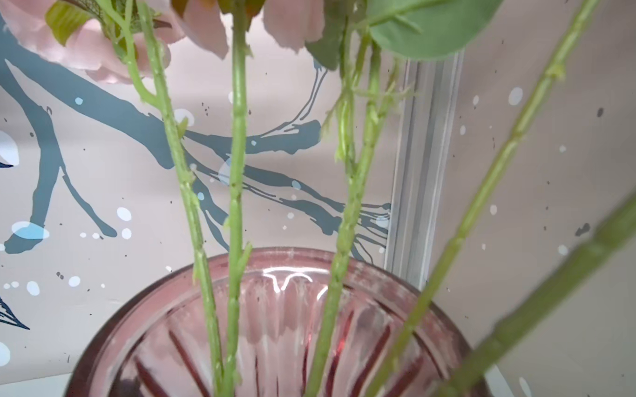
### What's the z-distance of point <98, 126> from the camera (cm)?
About 28.4 cm

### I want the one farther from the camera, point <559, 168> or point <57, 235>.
Point <57, 235>

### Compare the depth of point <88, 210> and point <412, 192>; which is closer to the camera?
Point <88, 210>

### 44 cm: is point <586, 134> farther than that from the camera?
No

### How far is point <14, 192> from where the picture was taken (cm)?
About 27.8 cm

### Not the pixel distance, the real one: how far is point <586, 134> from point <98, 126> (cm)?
About 38.1 cm

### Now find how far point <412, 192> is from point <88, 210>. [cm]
About 34.5 cm

